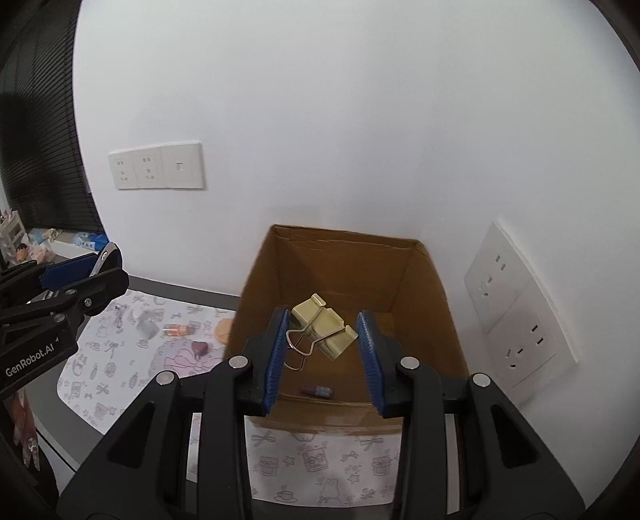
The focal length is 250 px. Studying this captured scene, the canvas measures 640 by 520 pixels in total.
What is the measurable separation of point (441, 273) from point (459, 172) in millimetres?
149

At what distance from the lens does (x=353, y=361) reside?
1.460 ft

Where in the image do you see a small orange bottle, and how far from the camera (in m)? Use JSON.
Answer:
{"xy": [176, 330], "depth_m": 0.455}

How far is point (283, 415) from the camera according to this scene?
0.251 metres

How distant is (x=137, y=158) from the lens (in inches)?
13.87

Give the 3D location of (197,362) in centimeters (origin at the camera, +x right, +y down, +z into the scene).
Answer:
(-25.4, 22.3, 42.1)

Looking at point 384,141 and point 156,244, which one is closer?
point 384,141

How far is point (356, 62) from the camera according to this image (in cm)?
25.8

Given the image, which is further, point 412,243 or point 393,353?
point 412,243

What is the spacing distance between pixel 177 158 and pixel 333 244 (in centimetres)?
32.4

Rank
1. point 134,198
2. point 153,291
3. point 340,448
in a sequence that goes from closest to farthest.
point 340,448 → point 134,198 → point 153,291

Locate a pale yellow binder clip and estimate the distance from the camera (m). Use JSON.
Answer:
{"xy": [324, 324], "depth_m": 0.119}

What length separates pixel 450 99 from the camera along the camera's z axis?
0.267 meters

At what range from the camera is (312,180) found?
0.379m

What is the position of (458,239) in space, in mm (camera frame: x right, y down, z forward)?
(183, -19, 294)

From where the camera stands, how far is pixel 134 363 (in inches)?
15.02

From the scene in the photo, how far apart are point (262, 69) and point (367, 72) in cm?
14.7

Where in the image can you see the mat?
[120, 368]

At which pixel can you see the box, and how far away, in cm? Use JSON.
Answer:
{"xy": [432, 280], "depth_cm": 35.4}

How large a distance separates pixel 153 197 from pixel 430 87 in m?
0.532

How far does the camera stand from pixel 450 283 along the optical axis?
0.305 m
